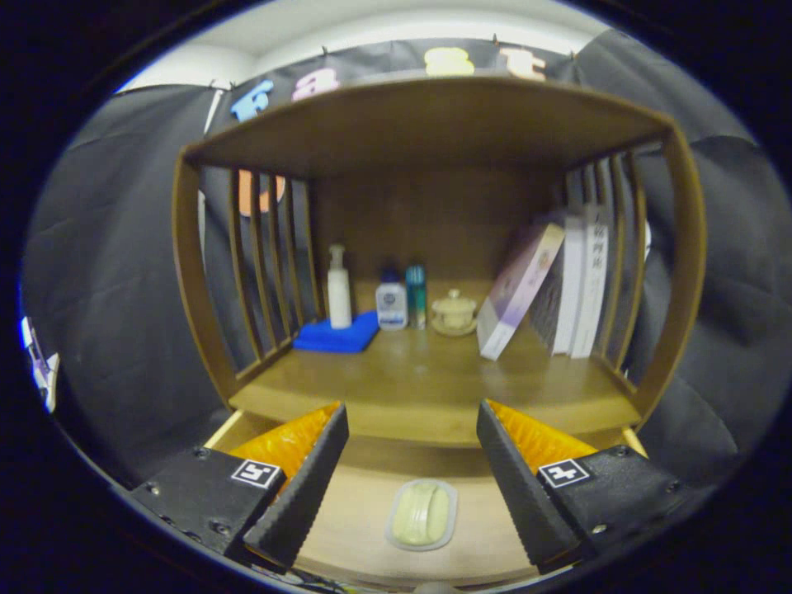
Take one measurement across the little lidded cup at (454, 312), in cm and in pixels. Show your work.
Real size ≈ 8.3 cm
Edges: (431, 311), (475, 314)
Size in pixels = √((475 - 431)² + (314 - 311)²) = 44 px
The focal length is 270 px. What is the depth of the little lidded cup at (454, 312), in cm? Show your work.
Depth = focal length · real size / size in pixels = 270 · 8.3 / 44 = 50.9 cm
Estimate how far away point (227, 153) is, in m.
0.22
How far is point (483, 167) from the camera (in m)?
0.44
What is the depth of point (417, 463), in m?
0.31
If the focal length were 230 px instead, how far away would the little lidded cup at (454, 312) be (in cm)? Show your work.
Depth = focal length · real size / size in pixels = 230 · 8.3 / 44 = 43.4 cm
